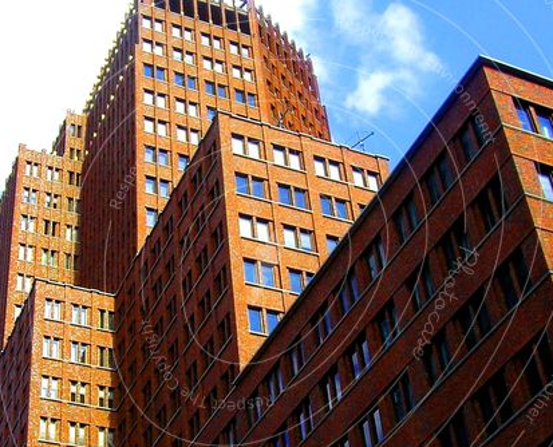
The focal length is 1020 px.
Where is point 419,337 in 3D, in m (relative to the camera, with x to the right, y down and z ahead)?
(6.85, 5.48, 48.83)

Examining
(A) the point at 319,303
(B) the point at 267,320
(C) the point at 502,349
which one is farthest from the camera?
(B) the point at 267,320

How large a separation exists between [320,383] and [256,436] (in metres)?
8.29

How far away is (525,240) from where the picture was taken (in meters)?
43.0

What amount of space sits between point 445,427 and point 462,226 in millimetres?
9424

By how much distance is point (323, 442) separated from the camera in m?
55.1

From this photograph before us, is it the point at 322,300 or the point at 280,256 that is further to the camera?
the point at 280,256

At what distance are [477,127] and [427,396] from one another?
12.8m

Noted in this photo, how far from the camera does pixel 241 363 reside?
68508 mm

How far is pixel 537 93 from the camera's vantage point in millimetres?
50049

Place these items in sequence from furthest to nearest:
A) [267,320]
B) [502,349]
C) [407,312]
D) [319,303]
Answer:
[267,320] > [319,303] > [407,312] > [502,349]

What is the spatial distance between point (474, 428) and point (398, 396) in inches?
282

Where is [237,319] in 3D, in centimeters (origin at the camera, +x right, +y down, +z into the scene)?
(-269, 663, 7073)

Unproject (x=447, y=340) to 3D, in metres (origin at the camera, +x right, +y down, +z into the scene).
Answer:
(7.82, 5.35, 46.59)

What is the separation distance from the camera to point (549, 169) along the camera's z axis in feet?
153

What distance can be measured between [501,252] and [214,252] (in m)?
36.8

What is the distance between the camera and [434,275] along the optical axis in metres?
49.0

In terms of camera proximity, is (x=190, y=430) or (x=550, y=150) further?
(x=190, y=430)

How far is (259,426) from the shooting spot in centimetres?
6288

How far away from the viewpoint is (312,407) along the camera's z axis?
5716cm

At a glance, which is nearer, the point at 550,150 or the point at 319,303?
the point at 550,150

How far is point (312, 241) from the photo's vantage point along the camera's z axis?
262ft

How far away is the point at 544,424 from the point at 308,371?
21346 mm
